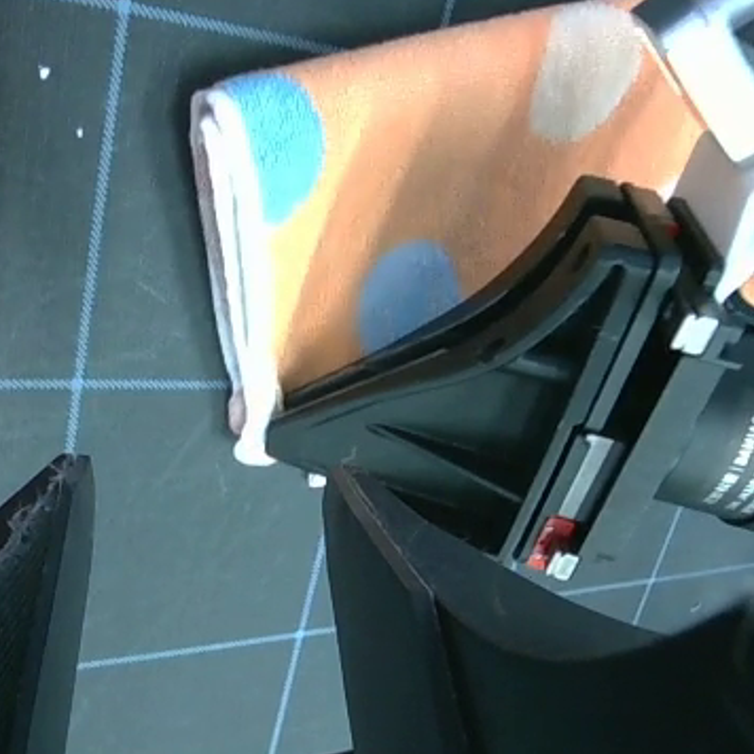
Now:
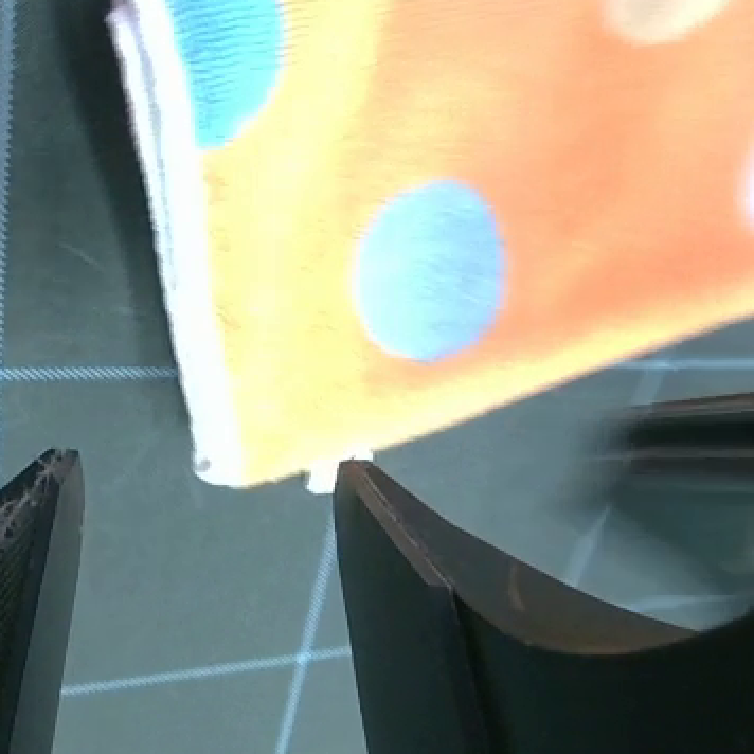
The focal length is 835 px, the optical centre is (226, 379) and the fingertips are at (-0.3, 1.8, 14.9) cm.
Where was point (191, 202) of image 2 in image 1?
[261, 262]
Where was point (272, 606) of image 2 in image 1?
[277, 587]
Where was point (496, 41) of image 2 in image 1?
[459, 144]
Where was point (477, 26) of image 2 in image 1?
[447, 134]
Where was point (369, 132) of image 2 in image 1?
[374, 208]
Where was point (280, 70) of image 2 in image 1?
[320, 169]
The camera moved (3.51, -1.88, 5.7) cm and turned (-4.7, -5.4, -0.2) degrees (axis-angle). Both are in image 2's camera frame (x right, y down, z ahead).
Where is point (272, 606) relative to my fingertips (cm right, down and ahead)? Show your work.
Same point in image 1: (277, 587)
Lens distortion: small
Corrected for the turn = (277, 587) rotated by (4.7, 5.4, 0.2) degrees = (355, 518)
Shift in y = 518 - 606 = -88 px
Pixels from centre = 518 - 379 = 139 px
Depth = (focal length · move down - pixels from centre · move ahead) / shift = (835 · (-1.88) - 139 · 5.7) / (-88) = (-1569.8 - 792.3) / (-88) = -2362.1 / (-88) = 26.8 cm
Right of the camera = (x - centre x) · depth / focal length = (272 - 226) · 26.8 / 835 = 1.5 cm
Down from the camera = (y - centre y) · depth / focal length = (606 - 379) · 26.8 / 835 = 7.3 cm
Offset = (right, down, depth) - fingertips = (1.5, 7.3, 26.8) - (-0.3, 1.8, 14.9) = (1.8, 5.5, 11.9) cm
Would closing now pinch that exact spot? no
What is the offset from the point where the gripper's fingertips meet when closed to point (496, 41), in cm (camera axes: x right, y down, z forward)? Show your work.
Same point in image 1: (459, 144)
Lens distortion: small
Corrected for the turn = (459, 144) rotated by (4.7, 5.4, 0.2) degrees = (555, 60)
Shift in x = 555 - 496 = 59 px
Pixels from centre = 555 - 226 = 329 px
Depth = (focal length · move right - pixels from centre · move ahead) / shift = (835 · 3.51 - 329 · 5.7) / 59 = (2930.85 - 1875.3) / 59 = 1055.55 / 59 = 17.9 cm
Right of the camera = (x - centre x) · depth / focal length = (496 - 226) · 17.9 / 835 = 5.8 cm
Down from the camera = (y - centre y) · depth / focal length = (41 - 379) · 17.9 / 835 = -7.2 cm
Offset = (right, down, depth) - fingertips = (5.8, -7.2, 17.9) - (-0.3, 1.8, 14.9) = (6.1, -9.0, 3.0) cm
Would closing now pinch that exact spot? no
